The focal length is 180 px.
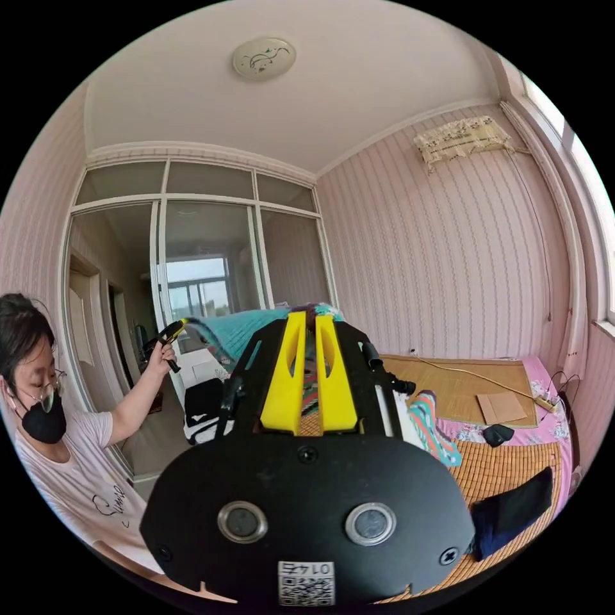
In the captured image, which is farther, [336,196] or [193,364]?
[336,196]

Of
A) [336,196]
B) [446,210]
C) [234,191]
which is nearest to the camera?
[446,210]

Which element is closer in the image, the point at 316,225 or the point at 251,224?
the point at 251,224

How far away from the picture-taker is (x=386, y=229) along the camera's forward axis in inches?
65.47

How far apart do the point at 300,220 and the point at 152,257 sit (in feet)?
5.73

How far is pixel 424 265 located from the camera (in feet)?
4.75

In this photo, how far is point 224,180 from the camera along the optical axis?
1.52 m

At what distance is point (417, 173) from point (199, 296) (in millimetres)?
2378

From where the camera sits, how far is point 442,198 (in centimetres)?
115.0

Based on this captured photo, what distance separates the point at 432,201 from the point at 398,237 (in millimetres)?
511

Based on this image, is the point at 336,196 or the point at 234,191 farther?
the point at 336,196

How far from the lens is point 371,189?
1.68m

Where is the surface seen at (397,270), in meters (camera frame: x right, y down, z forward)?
(0.922, -0.439, 1.669)

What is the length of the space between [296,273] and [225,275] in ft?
2.85

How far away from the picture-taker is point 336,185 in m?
2.02

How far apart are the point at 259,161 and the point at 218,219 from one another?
997 millimetres

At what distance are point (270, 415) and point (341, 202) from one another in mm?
2476

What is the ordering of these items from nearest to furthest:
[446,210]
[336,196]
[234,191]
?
1. [446,210]
2. [234,191]
3. [336,196]

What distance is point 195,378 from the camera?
3.790 ft

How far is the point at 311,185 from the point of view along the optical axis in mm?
2222

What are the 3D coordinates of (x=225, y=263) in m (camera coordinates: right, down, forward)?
(-0.775, -0.474, 1.558)

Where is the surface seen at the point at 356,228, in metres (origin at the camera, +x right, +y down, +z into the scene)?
(0.582, -1.004, 1.933)

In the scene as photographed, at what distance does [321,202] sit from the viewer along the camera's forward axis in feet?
7.34
